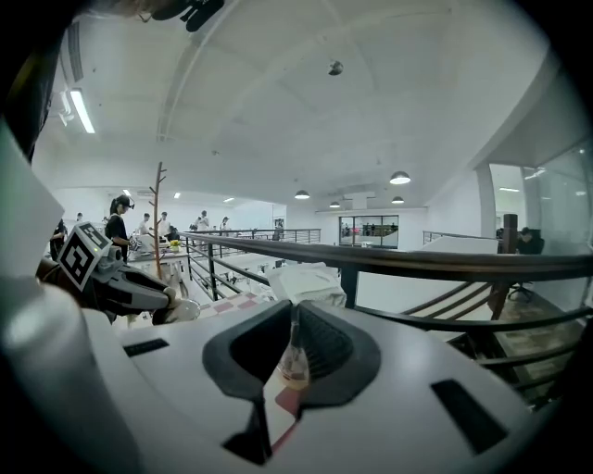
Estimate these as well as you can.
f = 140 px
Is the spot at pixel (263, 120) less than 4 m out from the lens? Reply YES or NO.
YES.
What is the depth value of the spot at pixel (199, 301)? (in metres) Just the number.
1.53
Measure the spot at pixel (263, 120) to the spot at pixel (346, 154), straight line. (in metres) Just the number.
2.50
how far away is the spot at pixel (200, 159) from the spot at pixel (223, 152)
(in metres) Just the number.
0.75
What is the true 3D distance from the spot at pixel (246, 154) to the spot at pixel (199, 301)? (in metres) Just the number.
3.79
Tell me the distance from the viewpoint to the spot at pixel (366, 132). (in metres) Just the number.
2.74
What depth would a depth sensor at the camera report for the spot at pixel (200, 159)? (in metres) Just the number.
3.24
